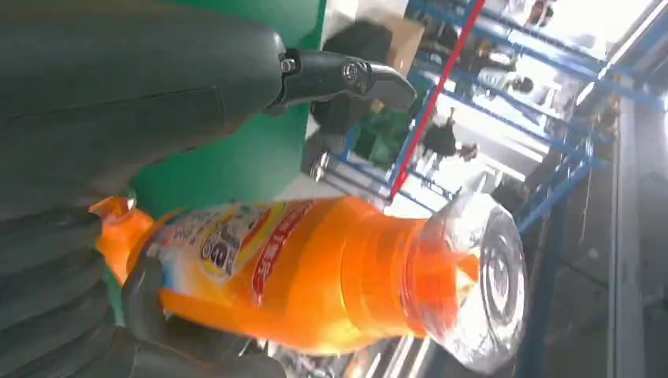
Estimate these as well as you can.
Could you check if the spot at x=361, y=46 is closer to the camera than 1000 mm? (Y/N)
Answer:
Y
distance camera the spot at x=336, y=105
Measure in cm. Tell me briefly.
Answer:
The distance between the lens and the spot at x=336, y=105 is 90.3 cm.
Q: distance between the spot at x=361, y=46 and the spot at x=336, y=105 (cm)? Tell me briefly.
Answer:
The 3D distance between the spot at x=361, y=46 and the spot at x=336, y=105 comes to 16.2 cm.
